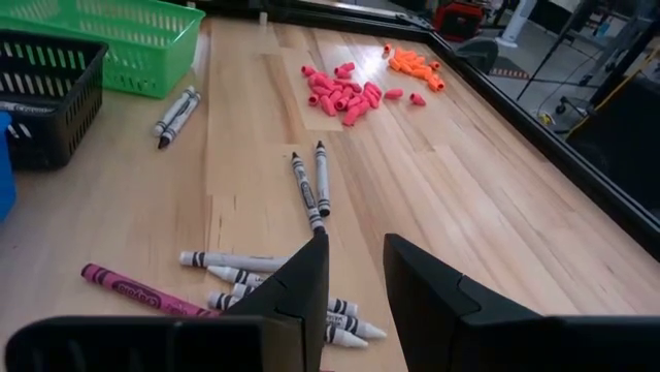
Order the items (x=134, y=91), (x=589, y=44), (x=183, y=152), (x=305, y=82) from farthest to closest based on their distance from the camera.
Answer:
1. (x=589, y=44)
2. (x=305, y=82)
3. (x=134, y=91)
4. (x=183, y=152)

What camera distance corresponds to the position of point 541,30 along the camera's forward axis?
3.866m

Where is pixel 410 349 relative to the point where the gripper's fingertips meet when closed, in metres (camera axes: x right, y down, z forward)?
(0.010, 0.021, -0.027)

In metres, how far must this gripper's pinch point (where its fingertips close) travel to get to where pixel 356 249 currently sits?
0.131

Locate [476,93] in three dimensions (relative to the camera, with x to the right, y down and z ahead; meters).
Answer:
(0.224, -0.141, 0.501)

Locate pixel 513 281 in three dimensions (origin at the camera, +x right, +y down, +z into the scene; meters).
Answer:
(0.137, 0.070, 0.247)

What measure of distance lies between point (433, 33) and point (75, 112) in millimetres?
589

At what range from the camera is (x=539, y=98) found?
108.94 inches

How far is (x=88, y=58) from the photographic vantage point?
26.9 centimetres

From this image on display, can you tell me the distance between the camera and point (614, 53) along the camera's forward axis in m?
2.874

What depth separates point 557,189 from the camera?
353 millimetres

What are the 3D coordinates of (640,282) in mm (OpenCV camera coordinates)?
(259, 79, 275)

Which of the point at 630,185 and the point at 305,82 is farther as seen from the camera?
the point at 630,185

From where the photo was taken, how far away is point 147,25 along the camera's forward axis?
1.191 ft

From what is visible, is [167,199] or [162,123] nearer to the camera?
[167,199]

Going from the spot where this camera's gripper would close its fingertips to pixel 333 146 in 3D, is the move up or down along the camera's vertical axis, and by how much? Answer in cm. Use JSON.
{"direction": "up", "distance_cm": 5.8}

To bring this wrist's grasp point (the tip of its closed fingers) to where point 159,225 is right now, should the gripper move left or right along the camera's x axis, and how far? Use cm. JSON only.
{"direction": "left", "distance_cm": 12.0}

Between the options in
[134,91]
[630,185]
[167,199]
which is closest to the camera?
[167,199]

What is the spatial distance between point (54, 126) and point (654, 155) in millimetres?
2325

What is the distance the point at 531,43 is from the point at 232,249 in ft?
14.611

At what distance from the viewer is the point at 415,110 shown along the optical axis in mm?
419

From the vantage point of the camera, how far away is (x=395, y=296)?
0.092m

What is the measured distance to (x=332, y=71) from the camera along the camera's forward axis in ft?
1.475

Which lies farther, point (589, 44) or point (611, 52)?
point (589, 44)

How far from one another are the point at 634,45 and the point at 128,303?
3.468 meters

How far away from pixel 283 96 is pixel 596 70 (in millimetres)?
3712

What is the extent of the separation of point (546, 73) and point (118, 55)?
3775 mm
